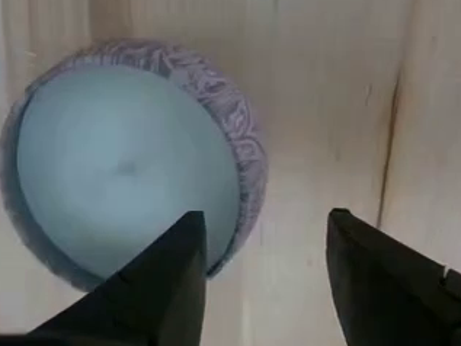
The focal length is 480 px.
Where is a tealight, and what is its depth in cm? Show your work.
Location: (125, 180)
Edges: (1, 175), (264, 147)
Size in pixels = √((264 - 1)² + (175 - 147)²) = 264 px
True size ≈ 7.1 cm
Depth = focal length · true size / size in pixels = 480 · 7.1 / 264 = 12.9 cm
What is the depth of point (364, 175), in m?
0.130
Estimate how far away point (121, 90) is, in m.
0.118
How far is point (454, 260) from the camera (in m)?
0.132
